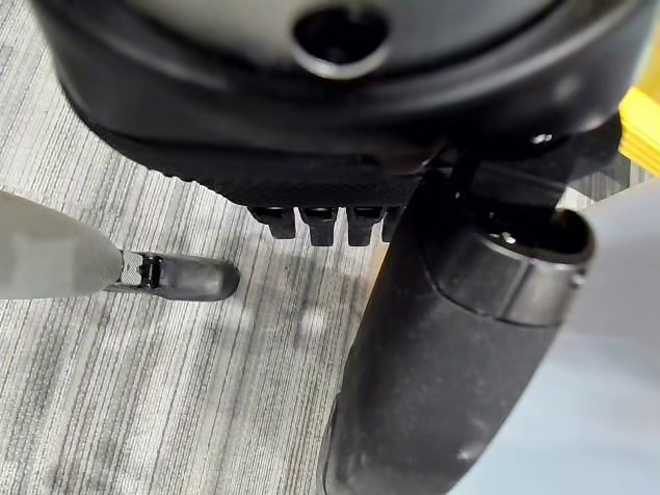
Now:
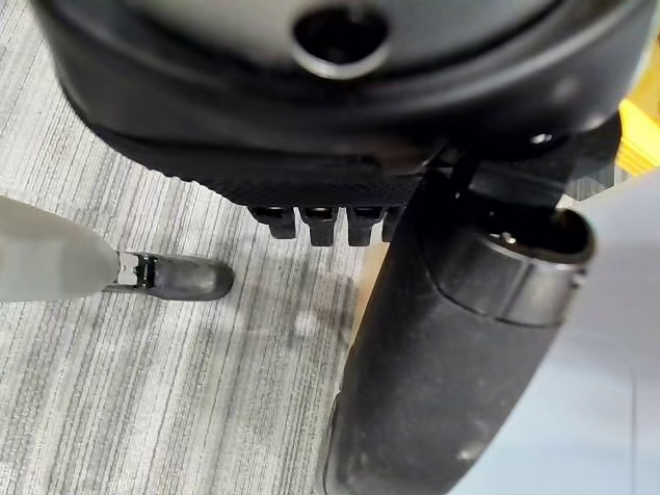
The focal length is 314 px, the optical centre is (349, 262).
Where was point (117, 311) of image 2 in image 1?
[123, 311]
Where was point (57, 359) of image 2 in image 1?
[62, 359]
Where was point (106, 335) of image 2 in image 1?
[111, 335]
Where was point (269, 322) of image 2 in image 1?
[275, 322]
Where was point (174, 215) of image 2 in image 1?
[179, 215]
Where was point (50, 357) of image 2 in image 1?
[55, 356]
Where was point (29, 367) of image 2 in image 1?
[34, 367]
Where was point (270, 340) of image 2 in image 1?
[276, 341]
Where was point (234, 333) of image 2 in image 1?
[239, 333]
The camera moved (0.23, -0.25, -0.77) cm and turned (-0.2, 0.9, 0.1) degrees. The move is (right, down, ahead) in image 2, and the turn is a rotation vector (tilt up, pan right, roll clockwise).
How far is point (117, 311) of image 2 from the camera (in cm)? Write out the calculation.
Same point in image 1: (123, 311)
Lens distortion: small
Without the rotation = (123, 311) rotated by (0.2, -0.9, -0.1) degrees = (116, 311)
Parallax in x = 116 - 117 = -1 px, too small to triangulate
Depth by eye: about 46.5 cm
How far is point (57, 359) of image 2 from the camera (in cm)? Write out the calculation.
Same point in image 1: (62, 359)
Lens distortion: small
Without the rotation = (62, 359) rotated by (0.2, -0.9, -0.1) degrees = (53, 360)
Parallax in x = 53 - 57 = -4 px, too small to triangulate
Depth by eye: about 44.1 cm
